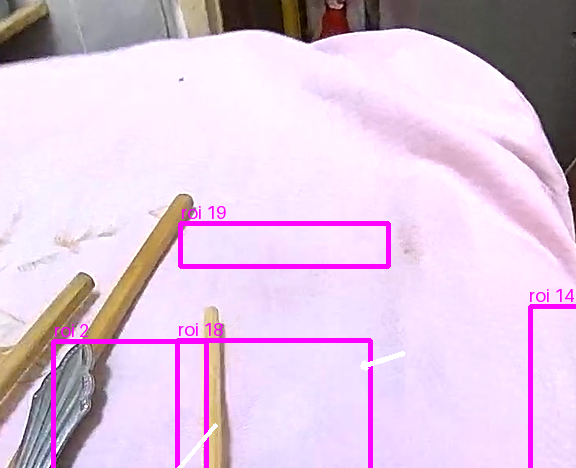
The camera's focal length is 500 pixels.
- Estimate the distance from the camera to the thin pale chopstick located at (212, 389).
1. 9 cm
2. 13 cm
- 2. 13 cm
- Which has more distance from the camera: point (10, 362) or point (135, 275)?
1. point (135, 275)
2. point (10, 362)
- 1. point (135, 275)
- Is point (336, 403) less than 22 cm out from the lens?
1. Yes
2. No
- 1. Yes
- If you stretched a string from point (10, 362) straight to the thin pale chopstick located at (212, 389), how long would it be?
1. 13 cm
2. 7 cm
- 2. 7 cm
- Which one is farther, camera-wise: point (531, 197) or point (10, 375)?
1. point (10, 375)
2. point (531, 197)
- 2. point (531, 197)
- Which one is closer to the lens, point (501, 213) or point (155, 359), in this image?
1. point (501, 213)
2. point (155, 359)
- 2. point (155, 359)
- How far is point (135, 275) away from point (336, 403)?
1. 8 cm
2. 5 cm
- 1. 8 cm
